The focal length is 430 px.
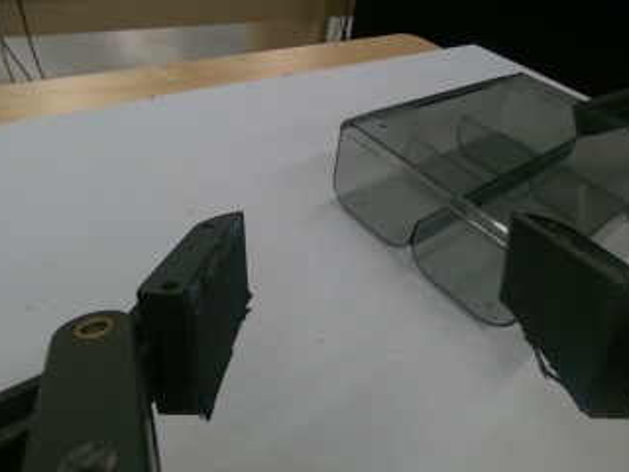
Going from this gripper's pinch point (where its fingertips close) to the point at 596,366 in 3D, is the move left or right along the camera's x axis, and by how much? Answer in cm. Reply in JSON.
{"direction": "right", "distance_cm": 3.4}

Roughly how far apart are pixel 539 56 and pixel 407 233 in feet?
2.961

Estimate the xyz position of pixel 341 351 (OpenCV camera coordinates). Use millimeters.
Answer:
(11, 47, 176)

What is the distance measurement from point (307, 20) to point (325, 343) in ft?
5.921

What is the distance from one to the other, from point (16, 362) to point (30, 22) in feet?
4.511

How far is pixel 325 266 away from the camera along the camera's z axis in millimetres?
209

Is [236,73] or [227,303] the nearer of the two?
[227,303]

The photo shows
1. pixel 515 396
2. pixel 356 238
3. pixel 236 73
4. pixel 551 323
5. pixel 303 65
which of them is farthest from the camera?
pixel 303 65

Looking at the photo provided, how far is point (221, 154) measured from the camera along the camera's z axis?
27.2 centimetres

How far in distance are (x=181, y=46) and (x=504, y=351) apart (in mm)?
2276

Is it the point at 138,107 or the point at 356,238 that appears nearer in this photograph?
the point at 356,238

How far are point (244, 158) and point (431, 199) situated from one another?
0.127 m

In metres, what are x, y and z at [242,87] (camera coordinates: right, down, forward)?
(-0.057, -0.120, 0.346)

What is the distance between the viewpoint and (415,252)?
0.693 feet

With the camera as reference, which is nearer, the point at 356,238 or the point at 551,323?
the point at 551,323

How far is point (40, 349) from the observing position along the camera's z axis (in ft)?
0.531

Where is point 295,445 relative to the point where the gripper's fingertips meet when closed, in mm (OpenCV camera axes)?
(-21, 70, 35)

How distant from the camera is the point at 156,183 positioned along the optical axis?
0.243 m

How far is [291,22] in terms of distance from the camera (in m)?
1.800

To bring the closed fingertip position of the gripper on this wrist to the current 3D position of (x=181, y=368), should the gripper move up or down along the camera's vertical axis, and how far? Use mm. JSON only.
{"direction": "down", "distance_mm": 21}

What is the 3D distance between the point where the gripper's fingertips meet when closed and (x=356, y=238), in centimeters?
11.6

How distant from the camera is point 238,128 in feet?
0.975

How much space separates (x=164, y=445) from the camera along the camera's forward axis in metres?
0.142

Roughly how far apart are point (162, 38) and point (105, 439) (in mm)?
2452

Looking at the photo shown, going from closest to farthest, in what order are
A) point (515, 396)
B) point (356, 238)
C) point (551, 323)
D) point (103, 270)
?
1. point (551, 323)
2. point (515, 396)
3. point (103, 270)
4. point (356, 238)

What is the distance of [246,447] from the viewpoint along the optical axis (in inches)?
5.68

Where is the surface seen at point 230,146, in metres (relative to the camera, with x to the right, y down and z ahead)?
(-0.054, -0.058, 0.281)
